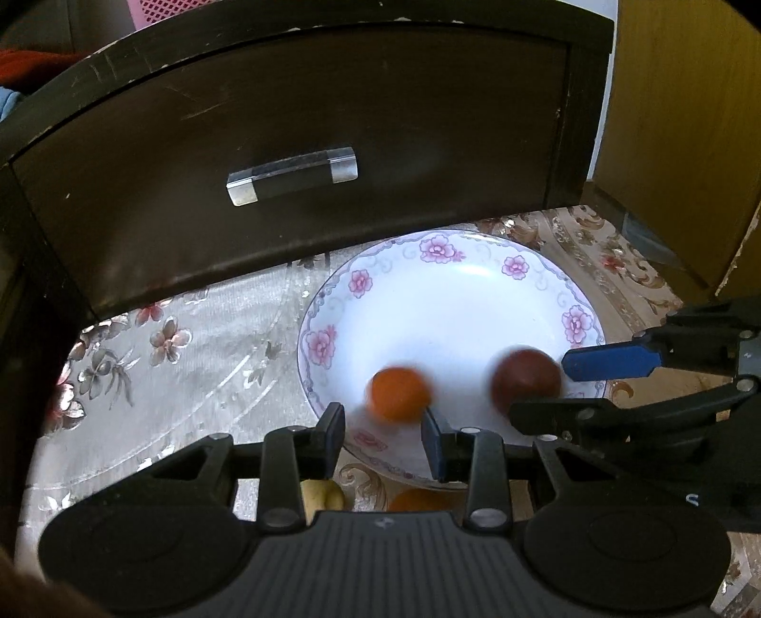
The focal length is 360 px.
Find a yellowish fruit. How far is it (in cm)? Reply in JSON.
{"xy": [324, 497], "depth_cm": 15.9}
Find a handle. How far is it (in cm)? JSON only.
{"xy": [293, 177], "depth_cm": 22.0}
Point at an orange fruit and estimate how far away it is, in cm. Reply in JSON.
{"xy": [400, 393], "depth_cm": 19.8}
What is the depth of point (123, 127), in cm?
16.3
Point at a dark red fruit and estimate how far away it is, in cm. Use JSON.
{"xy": [526, 381], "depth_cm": 17.3}
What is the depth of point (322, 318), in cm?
22.3
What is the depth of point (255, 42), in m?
0.154
